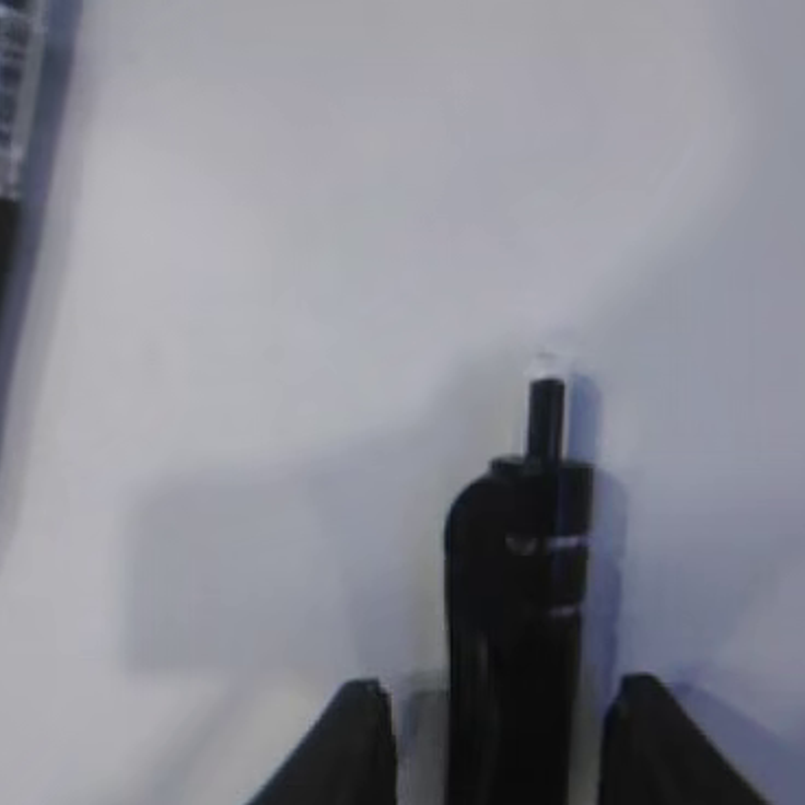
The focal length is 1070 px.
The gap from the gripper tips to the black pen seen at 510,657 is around 0.3 inches.
